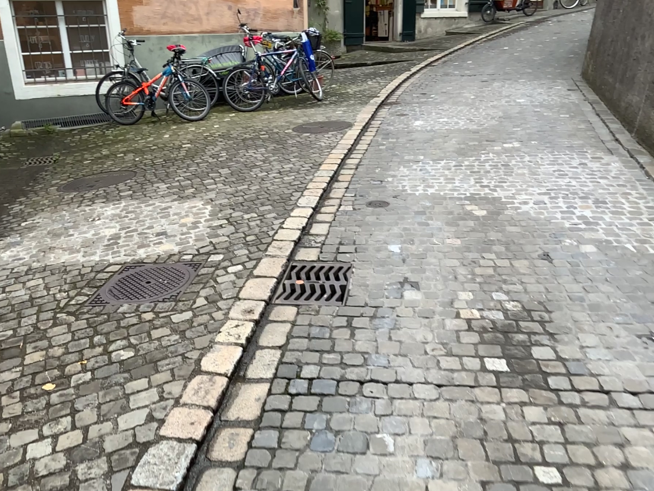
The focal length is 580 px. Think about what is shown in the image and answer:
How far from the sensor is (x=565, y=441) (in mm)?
2005

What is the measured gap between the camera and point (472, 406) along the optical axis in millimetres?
2200

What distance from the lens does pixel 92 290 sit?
321 centimetres

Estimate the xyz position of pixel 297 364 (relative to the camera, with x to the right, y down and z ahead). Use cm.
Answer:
(-12, 51, 247)

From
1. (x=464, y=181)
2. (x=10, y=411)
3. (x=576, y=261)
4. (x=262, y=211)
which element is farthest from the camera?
(x=464, y=181)

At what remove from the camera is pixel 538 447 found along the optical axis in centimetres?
198

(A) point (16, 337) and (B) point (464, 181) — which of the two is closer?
(A) point (16, 337)

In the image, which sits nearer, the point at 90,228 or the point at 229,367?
the point at 229,367

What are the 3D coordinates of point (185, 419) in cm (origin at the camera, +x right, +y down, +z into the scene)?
(-51, 63, 210)

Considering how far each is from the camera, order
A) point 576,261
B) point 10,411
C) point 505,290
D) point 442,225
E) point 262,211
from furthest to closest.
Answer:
point 262,211 > point 442,225 > point 576,261 > point 505,290 > point 10,411

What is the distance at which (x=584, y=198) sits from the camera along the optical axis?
4.24m

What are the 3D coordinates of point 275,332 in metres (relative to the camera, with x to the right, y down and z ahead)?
(-0.24, 0.40, 2.72)

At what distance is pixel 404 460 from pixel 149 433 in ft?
2.93

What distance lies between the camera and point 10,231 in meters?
4.35

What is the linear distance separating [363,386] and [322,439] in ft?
1.09

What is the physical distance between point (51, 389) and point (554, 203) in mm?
3404

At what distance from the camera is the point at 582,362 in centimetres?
242

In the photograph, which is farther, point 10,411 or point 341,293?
point 341,293

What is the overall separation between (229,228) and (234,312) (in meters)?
1.22

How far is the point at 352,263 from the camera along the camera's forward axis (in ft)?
11.1

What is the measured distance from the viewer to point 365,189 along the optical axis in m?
4.57

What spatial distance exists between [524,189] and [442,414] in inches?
108

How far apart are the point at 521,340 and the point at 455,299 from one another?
1.46 feet
